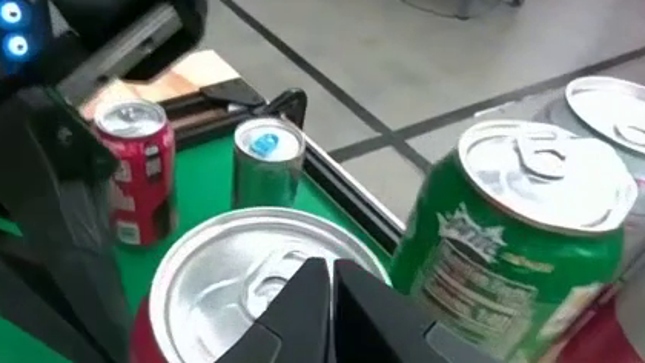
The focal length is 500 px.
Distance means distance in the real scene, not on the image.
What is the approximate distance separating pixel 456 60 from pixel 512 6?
93.5cm

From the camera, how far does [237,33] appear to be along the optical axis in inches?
97.15

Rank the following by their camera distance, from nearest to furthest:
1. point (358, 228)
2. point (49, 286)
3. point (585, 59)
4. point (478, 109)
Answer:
point (49, 286)
point (358, 228)
point (478, 109)
point (585, 59)

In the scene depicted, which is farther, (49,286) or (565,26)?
(565,26)

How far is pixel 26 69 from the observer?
15.0 cm

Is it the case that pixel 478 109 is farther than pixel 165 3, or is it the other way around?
pixel 478 109

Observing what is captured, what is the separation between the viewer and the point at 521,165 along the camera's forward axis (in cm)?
15.4

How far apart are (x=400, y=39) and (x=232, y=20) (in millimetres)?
880

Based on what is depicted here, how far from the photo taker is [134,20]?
0.161m

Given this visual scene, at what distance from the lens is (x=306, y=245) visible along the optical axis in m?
0.120

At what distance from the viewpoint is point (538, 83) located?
2.562 meters

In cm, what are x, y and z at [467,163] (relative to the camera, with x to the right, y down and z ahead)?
(4.3, -0.5, 15.2)

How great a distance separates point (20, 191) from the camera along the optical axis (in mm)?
133

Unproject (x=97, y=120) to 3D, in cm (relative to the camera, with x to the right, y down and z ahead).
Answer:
(-17.0, -4.6, 36.8)

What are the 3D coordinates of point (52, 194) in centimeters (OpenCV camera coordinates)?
(-7.6, 0.4, 13.6)

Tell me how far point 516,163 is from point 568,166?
15mm

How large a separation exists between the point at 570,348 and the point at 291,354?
0.213 m

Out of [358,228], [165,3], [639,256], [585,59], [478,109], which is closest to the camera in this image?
[165,3]

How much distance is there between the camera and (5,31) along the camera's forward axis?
1.598 meters

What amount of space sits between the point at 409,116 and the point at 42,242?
6.854 feet

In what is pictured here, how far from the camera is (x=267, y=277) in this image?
113 millimetres
